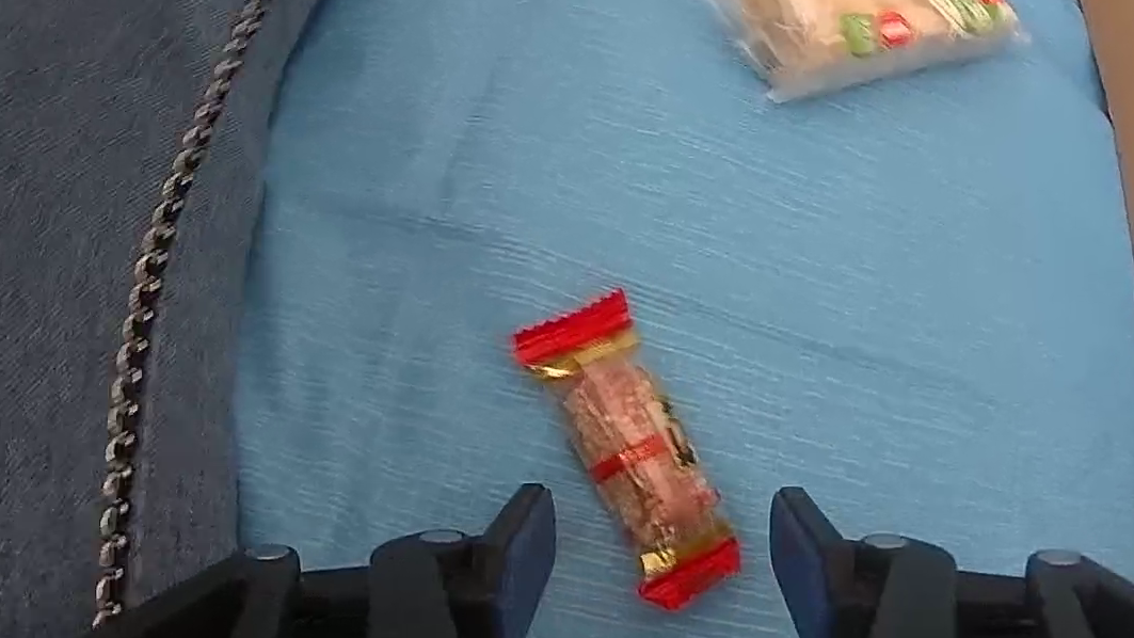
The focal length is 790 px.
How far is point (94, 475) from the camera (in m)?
0.10
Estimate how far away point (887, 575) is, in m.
0.09
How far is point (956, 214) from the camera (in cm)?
24.5
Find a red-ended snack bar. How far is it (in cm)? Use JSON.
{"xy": [632, 445], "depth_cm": 17.0}
